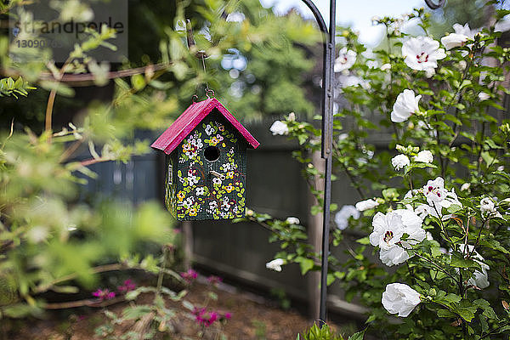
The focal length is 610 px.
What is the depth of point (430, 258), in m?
1.047
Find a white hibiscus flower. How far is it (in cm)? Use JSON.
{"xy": [422, 53], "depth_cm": 115.1}
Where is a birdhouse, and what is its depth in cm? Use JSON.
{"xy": [206, 163], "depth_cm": 110.1}
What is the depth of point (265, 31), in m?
0.616
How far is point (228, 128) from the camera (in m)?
1.116
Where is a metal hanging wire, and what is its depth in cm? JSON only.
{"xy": [203, 61], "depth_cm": 100.9}
